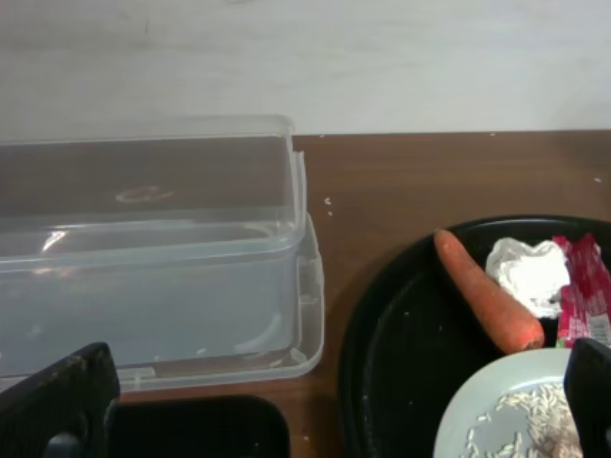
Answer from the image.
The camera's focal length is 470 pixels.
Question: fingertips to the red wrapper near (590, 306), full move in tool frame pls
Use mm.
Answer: right: 177, down: 144, forward: 198

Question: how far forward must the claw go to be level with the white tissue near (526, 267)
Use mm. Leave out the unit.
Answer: 216

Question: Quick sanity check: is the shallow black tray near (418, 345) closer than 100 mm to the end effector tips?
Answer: no

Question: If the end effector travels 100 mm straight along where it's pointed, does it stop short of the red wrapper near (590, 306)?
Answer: yes

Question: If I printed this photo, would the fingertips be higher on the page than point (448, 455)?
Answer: yes

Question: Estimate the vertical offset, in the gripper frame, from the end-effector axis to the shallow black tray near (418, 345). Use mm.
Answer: down: 155

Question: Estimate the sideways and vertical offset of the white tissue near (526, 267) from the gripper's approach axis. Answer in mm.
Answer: right: 132, down: 122

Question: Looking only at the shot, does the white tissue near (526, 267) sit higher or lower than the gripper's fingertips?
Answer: higher

